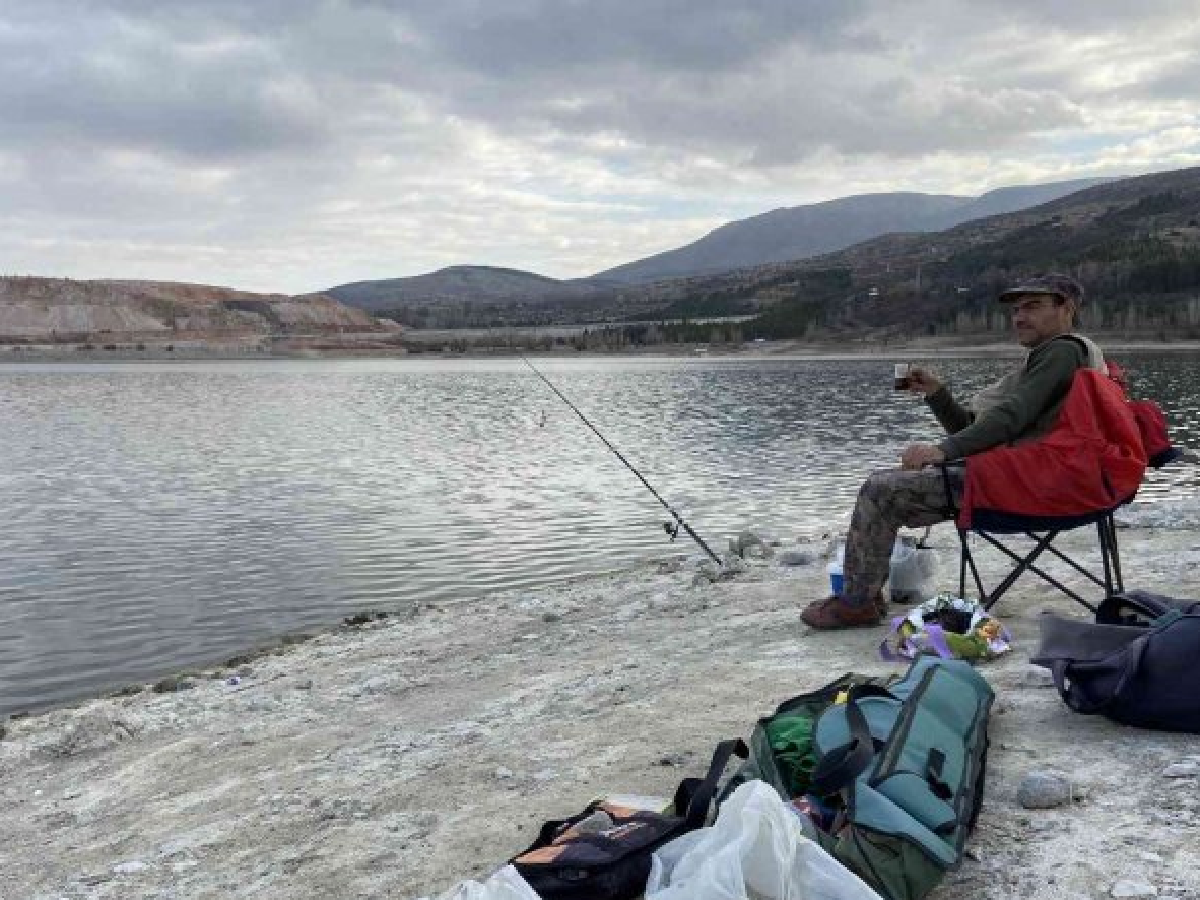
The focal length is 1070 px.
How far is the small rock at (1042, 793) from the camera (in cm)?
399.2
